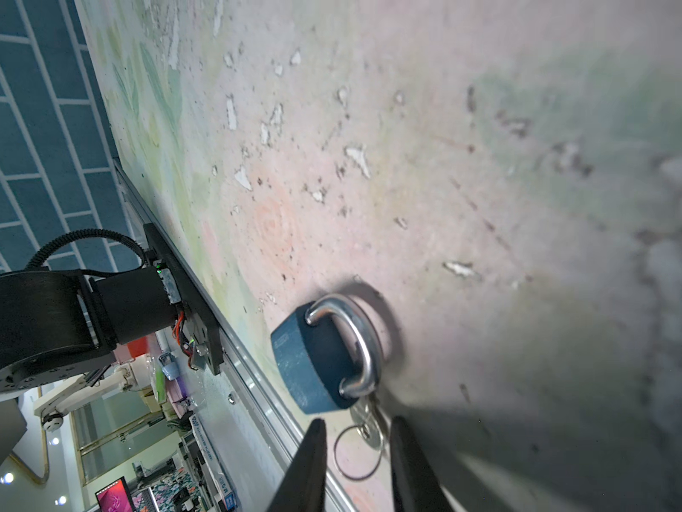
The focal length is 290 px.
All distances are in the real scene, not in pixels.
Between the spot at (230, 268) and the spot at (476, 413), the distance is 160 mm.
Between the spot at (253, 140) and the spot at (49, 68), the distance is 496 mm.
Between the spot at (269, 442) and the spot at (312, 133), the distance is 220 mm.
